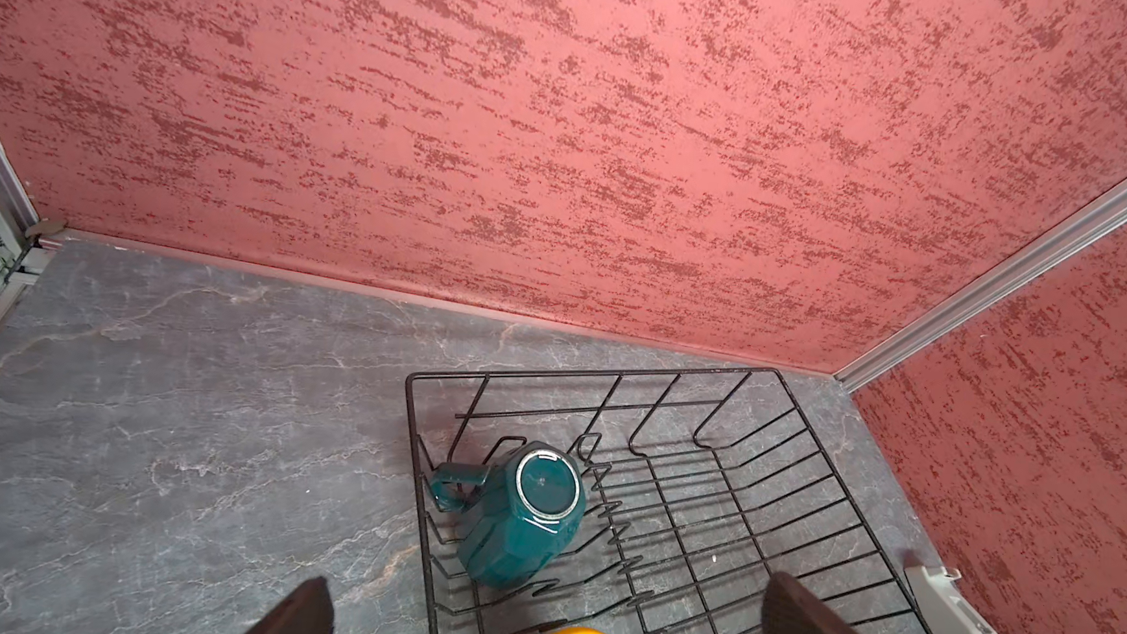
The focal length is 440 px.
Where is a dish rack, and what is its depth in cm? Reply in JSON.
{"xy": [722, 500], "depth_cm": 54.9}
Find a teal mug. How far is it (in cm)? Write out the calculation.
Pixel: (519, 497)
Opposite edges: (495, 460), (541, 568)
Size in pixels = √((541 − 495)² + (568 − 460)²) = 117 px
Physical size ≈ 7.9 cm
Distance from the camera = focal length × physical size ÷ size in pixels = 440 × 7.9 ÷ 117 = 29.7 cm
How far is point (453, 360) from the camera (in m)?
0.498
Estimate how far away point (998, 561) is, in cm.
65.6
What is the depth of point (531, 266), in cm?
53.8
